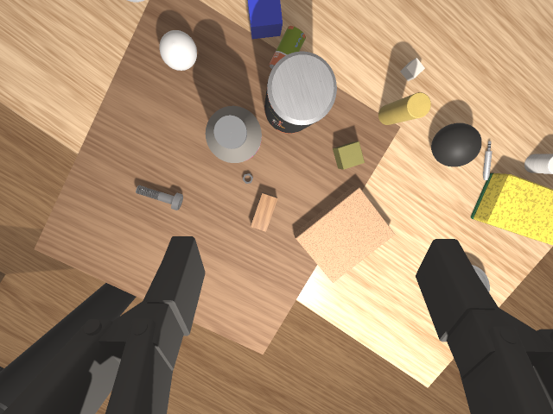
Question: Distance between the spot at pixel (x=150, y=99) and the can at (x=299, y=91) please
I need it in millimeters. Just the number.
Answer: 215

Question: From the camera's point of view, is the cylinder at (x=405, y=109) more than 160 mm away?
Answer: Yes.

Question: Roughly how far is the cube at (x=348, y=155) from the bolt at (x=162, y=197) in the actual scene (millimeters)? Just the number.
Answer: 249

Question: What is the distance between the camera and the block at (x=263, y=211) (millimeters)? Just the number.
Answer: 398

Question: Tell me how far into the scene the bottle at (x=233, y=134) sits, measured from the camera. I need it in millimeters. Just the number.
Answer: 272

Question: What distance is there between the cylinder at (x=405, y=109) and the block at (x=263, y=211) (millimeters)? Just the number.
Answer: 210

